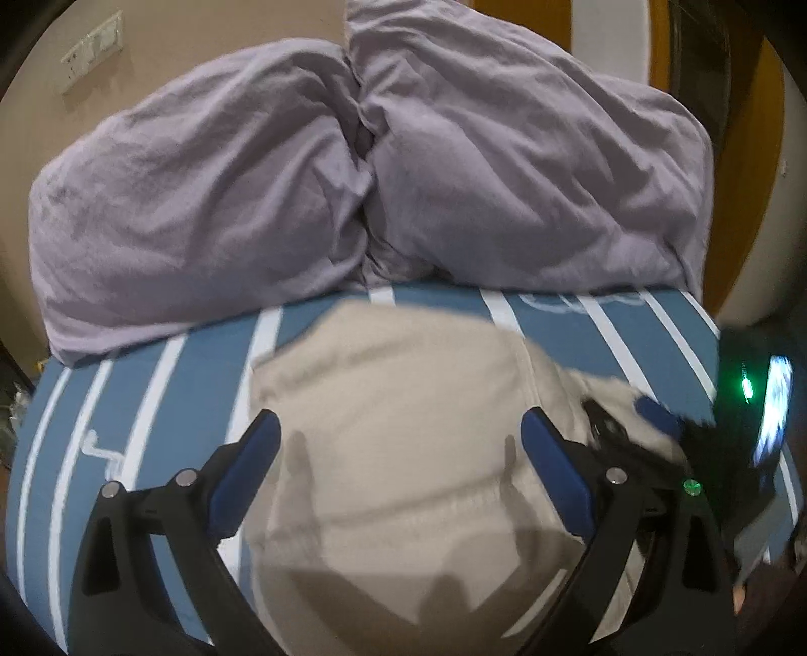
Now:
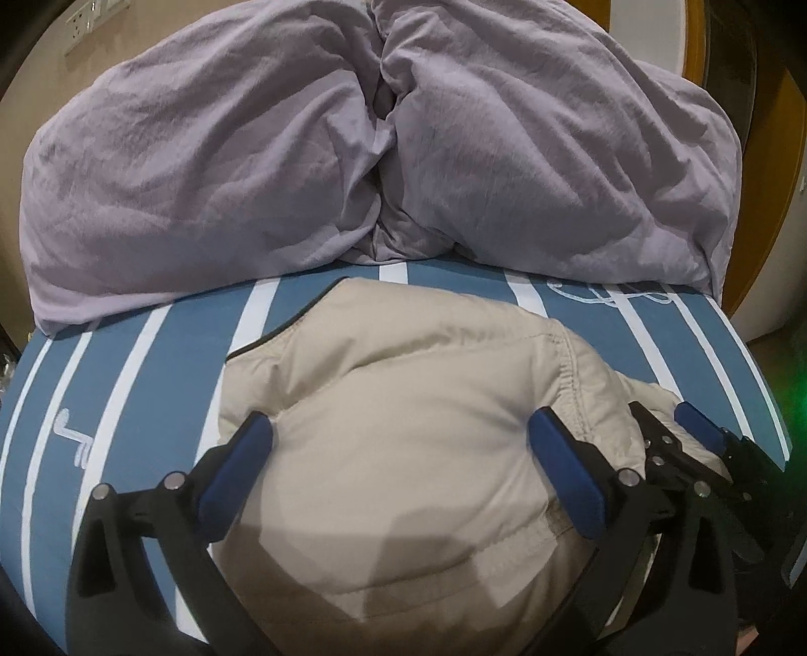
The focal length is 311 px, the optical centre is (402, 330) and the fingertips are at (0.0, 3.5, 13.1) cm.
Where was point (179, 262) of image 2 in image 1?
[192, 297]
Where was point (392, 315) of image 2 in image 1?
[382, 334]
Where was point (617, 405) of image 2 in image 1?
[571, 403]
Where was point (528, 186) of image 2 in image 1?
[492, 213]
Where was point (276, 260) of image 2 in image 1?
[278, 291]
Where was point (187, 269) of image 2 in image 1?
[200, 302]
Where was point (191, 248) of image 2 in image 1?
[203, 284]
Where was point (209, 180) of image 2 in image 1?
[216, 225]
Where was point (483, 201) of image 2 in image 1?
[454, 229]
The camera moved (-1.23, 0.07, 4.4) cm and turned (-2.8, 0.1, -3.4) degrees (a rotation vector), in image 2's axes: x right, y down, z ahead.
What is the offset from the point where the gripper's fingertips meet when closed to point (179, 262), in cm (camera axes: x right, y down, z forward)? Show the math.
Same point in image 1: (192, 297)
Lens distortion: too large to triangulate
Estimated depth ≈ 24.2 cm
Right of the camera ≈ -21.9 cm
Down from the camera ≈ -6.6 cm
From the fingertips = (right, down, depth) − fingertips = (-21.9, -6.6, 24.2) − (0.0, 3.5, 13.1) = (-21.9, -10.1, 11.1) cm
Between the fingers? no
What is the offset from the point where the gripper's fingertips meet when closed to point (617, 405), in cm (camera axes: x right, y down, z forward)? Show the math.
Same point in image 1: (571, 403)
Lens distortion: too large to triangulate
Estimated depth ≈ 11.1 cm
Right of the camera ≈ 9.5 cm
Down from the camera ≈ 3.4 cm
From the fingertips = (right, down, depth) − fingertips = (9.5, 3.4, 11.1) − (0.0, 3.5, 13.1) = (9.5, -0.1, -2.0) cm
Between the fingers? no
